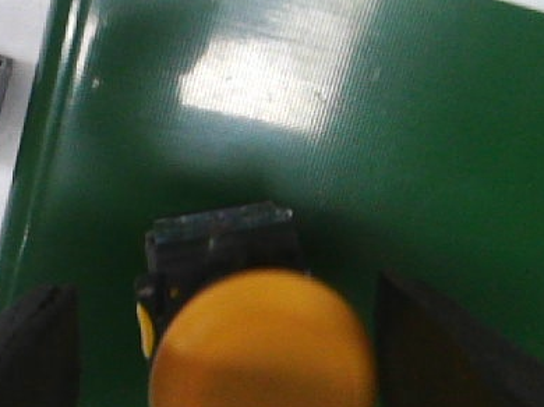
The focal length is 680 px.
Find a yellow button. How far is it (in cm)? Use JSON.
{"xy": [262, 381], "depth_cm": 11.9}
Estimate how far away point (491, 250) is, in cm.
19.6
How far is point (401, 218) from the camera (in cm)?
19.2
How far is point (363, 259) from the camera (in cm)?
19.3
